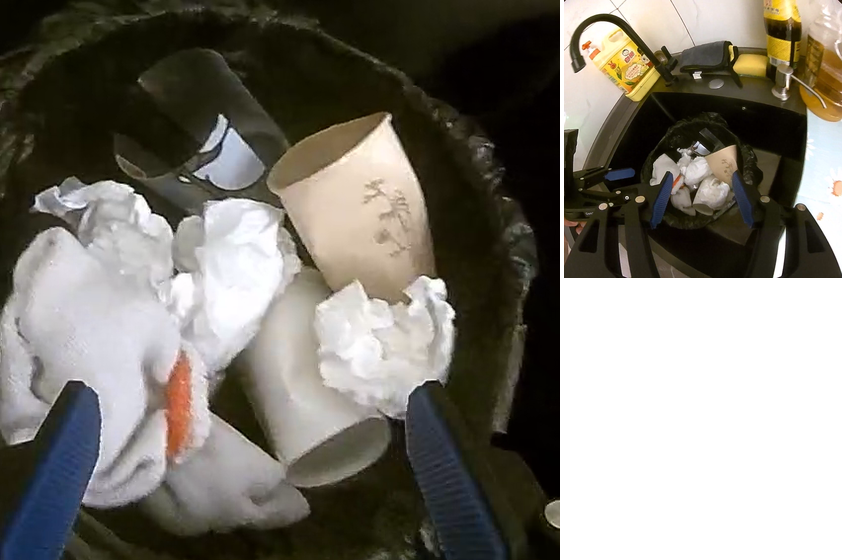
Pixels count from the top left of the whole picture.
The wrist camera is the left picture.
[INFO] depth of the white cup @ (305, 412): 26 cm
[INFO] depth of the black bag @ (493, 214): 26 cm
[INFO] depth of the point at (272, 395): 26 cm
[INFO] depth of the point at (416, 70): 34 cm
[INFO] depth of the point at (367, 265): 27 cm
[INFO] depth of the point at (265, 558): 19 cm
